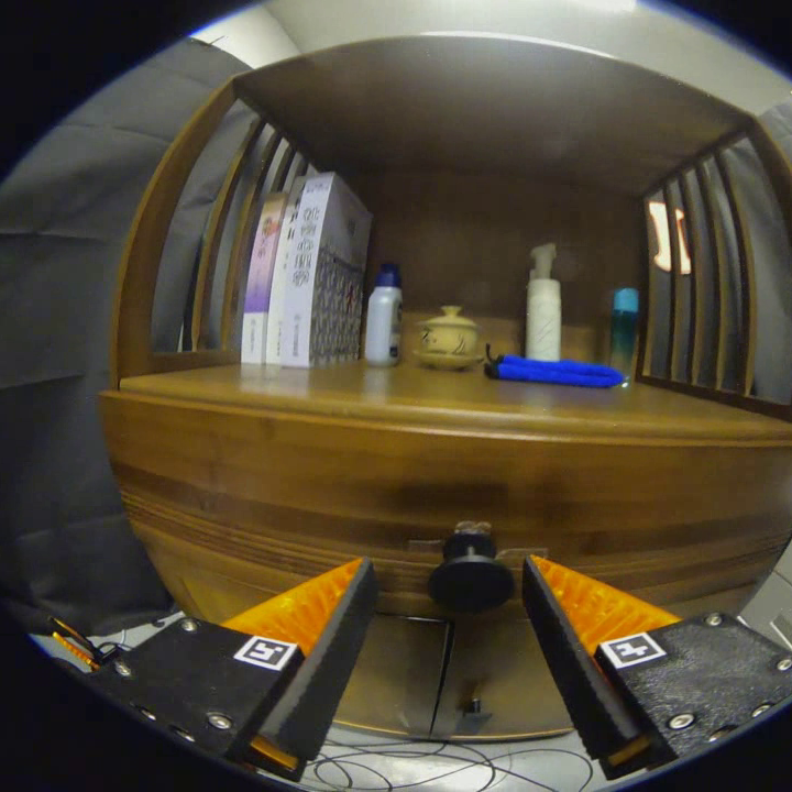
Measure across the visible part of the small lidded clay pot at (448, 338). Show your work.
True span ≈ 6.8 cm
Opposite edges: (419, 338), (479, 338)
Apparent span = 479 - 419 = 60 px
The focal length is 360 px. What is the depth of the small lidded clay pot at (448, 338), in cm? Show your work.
Distance = focal length · true span / apparent span = 360 · 6.8 / 60 = 40.8 cm
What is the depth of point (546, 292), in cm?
41.8
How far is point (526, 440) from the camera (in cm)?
17.0
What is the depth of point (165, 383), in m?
0.199
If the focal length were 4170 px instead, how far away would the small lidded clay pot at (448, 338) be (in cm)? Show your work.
Distance = focal length · true span / apparent span = 4170 · 6.8 / 60 = 472.6 cm
